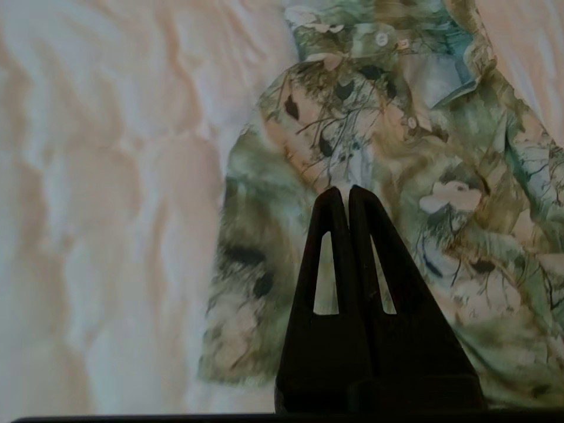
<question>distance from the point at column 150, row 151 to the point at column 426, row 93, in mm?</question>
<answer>My estimate is 291 millimeters.</answer>
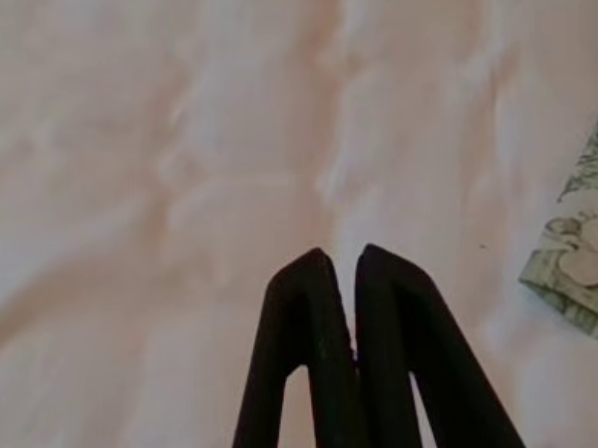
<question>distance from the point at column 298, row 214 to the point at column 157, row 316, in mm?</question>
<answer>My estimate is 72 millimeters.</answer>
